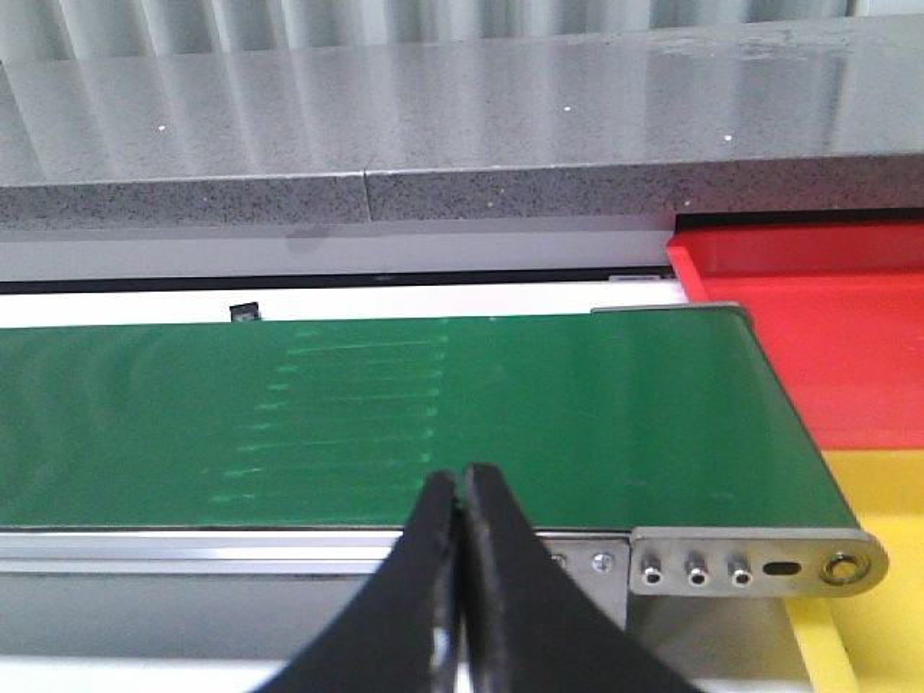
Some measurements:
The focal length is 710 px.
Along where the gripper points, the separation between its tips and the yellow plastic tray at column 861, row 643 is 4.5 in.
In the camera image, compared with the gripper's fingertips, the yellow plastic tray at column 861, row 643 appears lower.
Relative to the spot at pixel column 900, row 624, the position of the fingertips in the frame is higher.
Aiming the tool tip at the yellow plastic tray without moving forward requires 5.8 in to the right and 5.3 in down.
